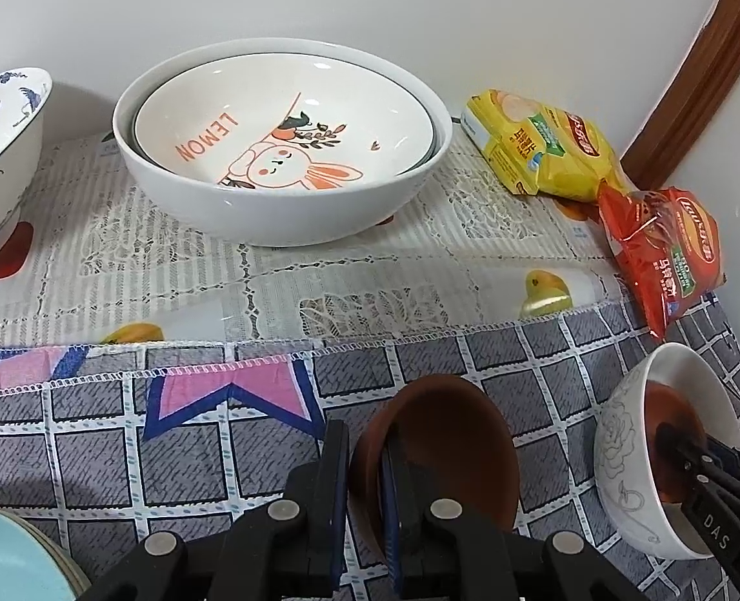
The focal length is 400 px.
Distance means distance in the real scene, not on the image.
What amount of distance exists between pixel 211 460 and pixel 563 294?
233 mm

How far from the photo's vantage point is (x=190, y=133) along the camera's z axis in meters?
0.231

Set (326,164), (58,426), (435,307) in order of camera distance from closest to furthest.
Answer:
1. (58,426)
2. (435,307)
3. (326,164)

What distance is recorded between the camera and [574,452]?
0.189 meters

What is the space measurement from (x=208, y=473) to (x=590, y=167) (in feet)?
1.202

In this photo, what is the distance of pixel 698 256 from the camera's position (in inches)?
10.30

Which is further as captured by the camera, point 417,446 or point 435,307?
point 435,307

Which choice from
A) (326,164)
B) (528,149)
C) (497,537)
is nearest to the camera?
(497,537)

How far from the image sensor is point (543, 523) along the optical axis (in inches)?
6.40

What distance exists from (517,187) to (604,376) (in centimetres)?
15.9

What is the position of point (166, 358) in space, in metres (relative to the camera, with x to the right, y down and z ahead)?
(-0.091, 0.025, 0.159)

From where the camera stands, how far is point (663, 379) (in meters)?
0.188

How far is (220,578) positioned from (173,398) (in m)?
0.119

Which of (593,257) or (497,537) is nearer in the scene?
(497,537)

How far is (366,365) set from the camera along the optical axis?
18.7 cm

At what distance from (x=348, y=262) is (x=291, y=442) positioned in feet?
0.337

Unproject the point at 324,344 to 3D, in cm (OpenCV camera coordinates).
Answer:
(-2.2, 2.1, 18.6)

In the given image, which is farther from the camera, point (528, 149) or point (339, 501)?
point (528, 149)

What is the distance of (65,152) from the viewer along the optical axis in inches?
9.17

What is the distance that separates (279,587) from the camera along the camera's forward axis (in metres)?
0.057

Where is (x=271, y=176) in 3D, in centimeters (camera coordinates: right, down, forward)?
(-6.0, -7.8, 23.5)

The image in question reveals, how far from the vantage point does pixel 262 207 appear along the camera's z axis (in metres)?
0.158

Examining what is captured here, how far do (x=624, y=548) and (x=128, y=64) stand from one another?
468 millimetres
